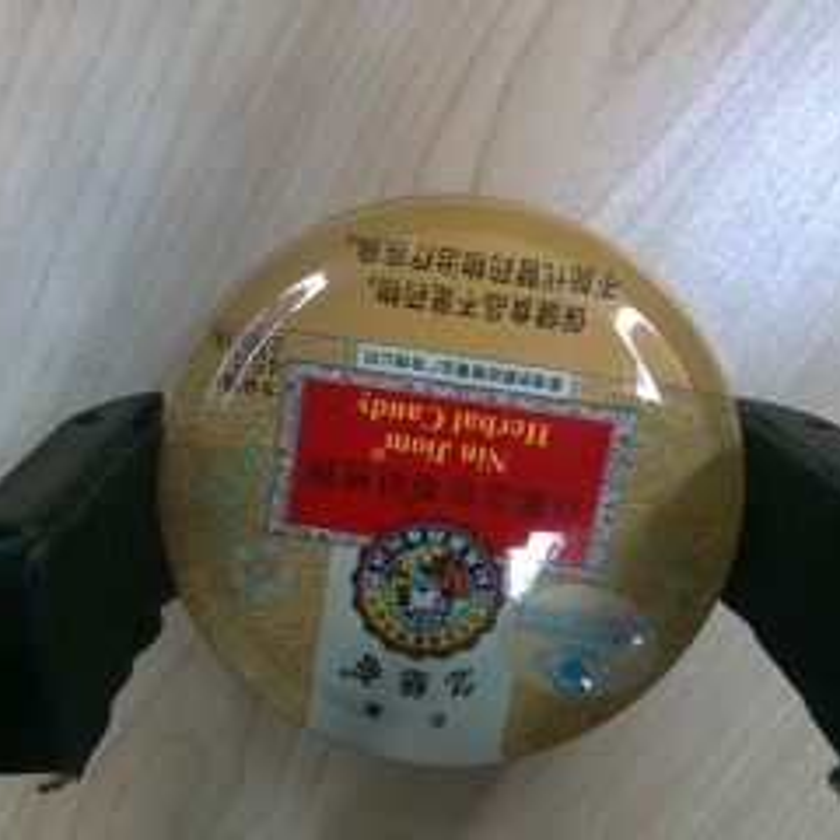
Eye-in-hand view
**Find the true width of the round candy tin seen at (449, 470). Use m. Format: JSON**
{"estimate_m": 0.066}

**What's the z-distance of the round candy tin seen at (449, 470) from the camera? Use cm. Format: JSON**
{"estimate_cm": 8.4}

